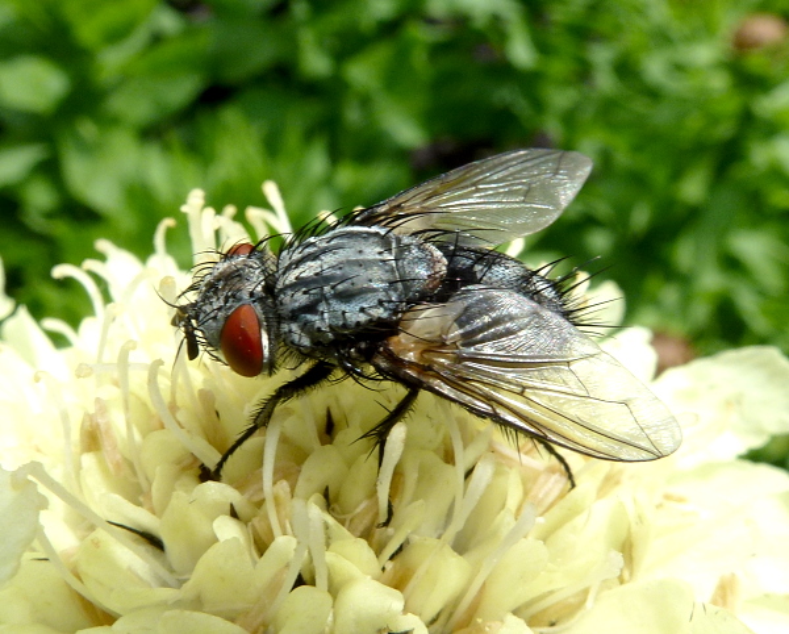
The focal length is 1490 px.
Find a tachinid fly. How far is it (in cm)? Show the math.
Location: (434, 311)
Opposite edges: (201, 275), (667, 409)
Size in the image = √((667 − 201)² + (409 − 275)²) = 485 px
Real size ≈ 1.2 cm
Distance = focal length × real size ÷ size in the image = 1490 × 1.2 ÷ 485 = 3.7 cm
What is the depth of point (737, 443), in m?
0.043
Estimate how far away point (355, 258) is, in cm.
3.6
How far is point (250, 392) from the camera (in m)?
0.039
